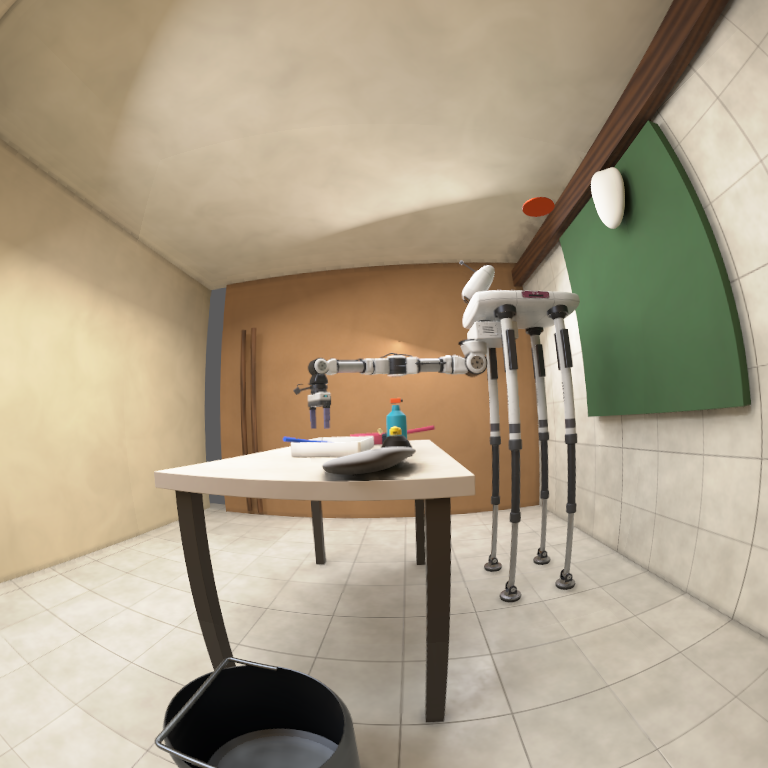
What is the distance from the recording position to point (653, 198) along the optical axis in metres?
0.90

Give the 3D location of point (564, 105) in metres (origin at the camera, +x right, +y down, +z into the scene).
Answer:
(0.874, -1.349, 1.030)

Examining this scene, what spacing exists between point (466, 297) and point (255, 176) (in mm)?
1402

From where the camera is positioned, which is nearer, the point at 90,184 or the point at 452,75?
the point at 452,75

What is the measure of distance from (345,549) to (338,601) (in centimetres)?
68.4

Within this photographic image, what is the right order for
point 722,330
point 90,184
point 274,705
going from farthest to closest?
point 90,184 → point 722,330 → point 274,705

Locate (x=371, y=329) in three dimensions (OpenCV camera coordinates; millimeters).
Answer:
(-109, -475, 2862)

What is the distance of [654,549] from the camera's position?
3.453 ft

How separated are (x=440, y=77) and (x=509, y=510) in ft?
9.86

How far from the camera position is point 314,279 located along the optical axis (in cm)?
295.5

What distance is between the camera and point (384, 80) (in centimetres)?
101.0

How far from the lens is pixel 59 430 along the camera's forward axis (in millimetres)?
1256

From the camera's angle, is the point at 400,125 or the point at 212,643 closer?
the point at 212,643

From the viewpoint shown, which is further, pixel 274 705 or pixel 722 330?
pixel 722 330

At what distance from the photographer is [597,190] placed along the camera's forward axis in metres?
1.13

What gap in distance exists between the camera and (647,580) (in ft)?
3.23

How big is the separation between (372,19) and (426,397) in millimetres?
2572

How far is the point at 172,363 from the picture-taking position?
2476mm

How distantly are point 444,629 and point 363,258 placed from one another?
2755 millimetres

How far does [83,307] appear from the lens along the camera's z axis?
57.38 inches

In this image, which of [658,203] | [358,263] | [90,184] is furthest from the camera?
[358,263]

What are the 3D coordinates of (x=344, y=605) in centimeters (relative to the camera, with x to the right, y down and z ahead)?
(-17.6, 98.7, 124.3)

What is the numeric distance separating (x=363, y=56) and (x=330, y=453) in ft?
5.13
